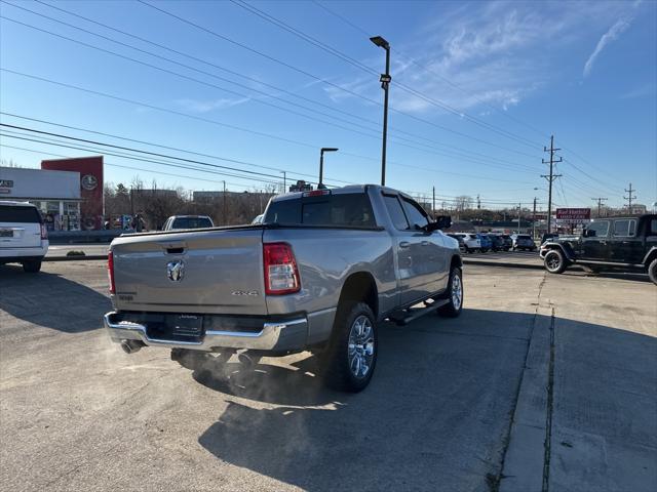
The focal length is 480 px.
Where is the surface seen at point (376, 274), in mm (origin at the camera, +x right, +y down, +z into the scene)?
(491, 290, 4906)

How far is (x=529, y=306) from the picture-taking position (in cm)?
896

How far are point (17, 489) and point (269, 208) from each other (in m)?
4.19

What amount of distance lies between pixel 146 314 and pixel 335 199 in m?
2.60

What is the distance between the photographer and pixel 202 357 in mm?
4953

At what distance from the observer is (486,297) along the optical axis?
10273 millimetres

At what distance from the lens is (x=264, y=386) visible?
4.63 metres

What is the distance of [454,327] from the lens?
7.15 metres

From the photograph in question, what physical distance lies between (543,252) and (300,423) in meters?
16.6

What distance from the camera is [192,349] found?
383 cm

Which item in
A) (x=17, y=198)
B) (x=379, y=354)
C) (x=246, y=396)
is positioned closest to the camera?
(x=246, y=396)

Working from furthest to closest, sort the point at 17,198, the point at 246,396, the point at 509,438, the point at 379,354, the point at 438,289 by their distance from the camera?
the point at 17,198 > the point at 438,289 > the point at 379,354 > the point at 246,396 > the point at 509,438

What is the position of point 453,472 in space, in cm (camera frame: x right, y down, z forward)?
(80, 146, 307)

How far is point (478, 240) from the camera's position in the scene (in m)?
39.4

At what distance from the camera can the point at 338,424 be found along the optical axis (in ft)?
12.3

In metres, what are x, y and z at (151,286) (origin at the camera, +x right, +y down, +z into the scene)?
(-1.54, 0.35, 4.14)

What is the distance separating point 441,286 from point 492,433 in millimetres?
3666

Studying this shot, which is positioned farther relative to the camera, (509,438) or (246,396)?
(246,396)

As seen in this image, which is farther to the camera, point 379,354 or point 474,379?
point 379,354

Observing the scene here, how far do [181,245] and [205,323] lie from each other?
0.68 metres

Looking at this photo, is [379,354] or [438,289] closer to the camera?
[379,354]

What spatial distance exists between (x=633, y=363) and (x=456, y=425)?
312 centimetres

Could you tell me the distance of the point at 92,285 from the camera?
10875 millimetres
